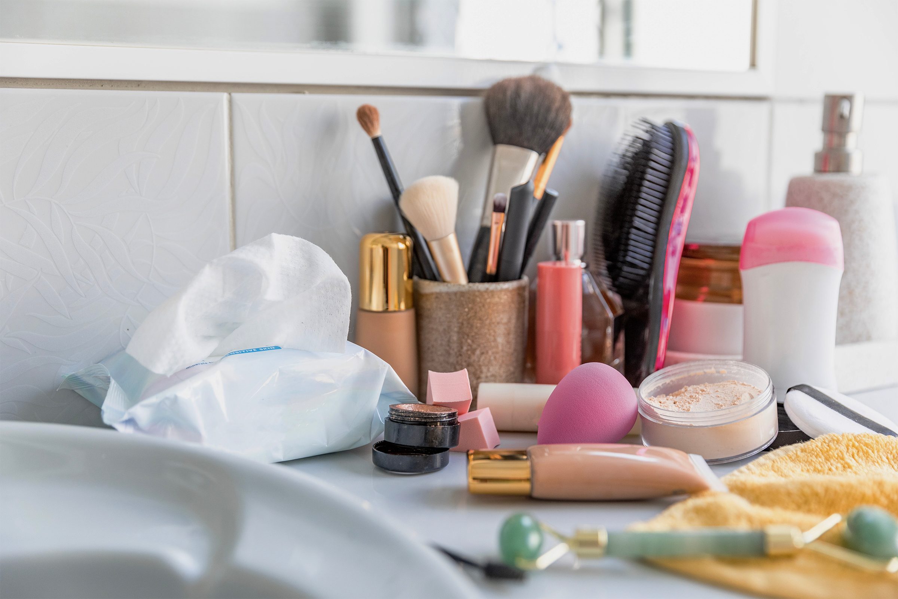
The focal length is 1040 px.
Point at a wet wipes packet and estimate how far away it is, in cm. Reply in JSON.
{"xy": [249, 361], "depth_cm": 53.4}
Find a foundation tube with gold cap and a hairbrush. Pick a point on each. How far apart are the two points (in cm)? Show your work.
Foundation tube with gold cap: pixel (588, 472), depth ≈ 47.7 cm
Hairbrush: pixel (647, 233), depth ≈ 64.6 cm
Offset across the image ≈ 13.4 cm
Depth offset = 64.6 - 47.7 = 16.9 cm
Distance = √(offset across the image² + depth offset²) = √(13.4² + 16.9²) = 21.6 cm
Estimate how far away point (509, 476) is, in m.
0.478
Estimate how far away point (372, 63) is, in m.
0.640
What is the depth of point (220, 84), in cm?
61.3
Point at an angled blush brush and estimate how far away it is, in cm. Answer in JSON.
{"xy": [395, 188], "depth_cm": 62.3}
